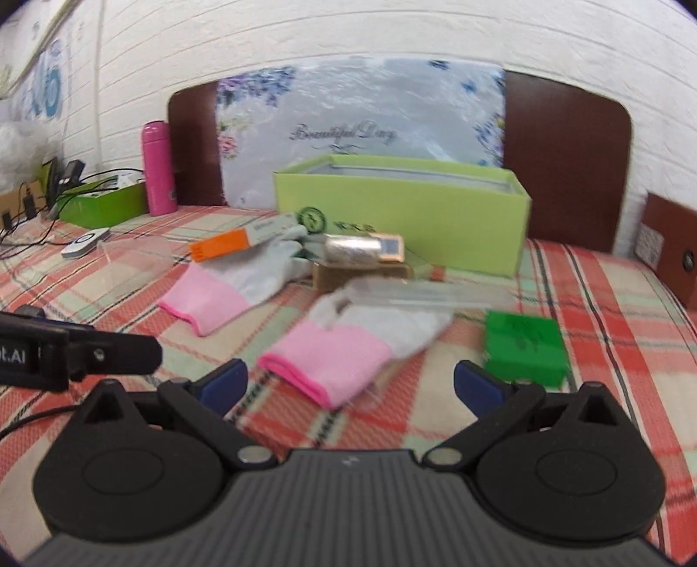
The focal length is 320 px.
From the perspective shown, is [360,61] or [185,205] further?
[185,205]

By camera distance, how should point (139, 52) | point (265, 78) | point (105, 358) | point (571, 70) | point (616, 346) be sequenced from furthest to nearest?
1. point (139, 52)
2. point (265, 78)
3. point (571, 70)
4. point (616, 346)
5. point (105, 358)

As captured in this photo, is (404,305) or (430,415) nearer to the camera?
(430,415)

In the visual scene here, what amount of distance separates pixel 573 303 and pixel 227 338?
318mm

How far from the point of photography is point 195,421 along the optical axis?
66mm

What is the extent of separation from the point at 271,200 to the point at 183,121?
27.5 centimetres

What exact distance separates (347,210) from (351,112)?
202mm

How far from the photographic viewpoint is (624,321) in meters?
0.234

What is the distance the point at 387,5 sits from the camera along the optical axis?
361 mm

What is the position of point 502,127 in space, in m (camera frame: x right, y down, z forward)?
(0.213, -0.214, 0.377)

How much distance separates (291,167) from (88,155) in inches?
34.48

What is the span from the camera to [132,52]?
1.719ft

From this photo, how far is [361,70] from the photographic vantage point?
40.6 centimetres

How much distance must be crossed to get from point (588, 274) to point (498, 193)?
0.169 meters

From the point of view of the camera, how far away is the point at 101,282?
30.8 cm

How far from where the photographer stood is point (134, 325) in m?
0.242

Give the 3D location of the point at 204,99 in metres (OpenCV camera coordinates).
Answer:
(-0.278, -0.353, 0.509)

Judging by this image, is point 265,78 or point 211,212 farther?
point 211,212

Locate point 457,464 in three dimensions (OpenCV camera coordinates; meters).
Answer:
(0.021, 0.035, 0.053)

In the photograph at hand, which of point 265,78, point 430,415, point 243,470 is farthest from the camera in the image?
point 265,78

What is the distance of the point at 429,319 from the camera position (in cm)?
23.0

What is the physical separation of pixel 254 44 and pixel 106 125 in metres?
0.562

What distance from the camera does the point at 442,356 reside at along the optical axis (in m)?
0.216
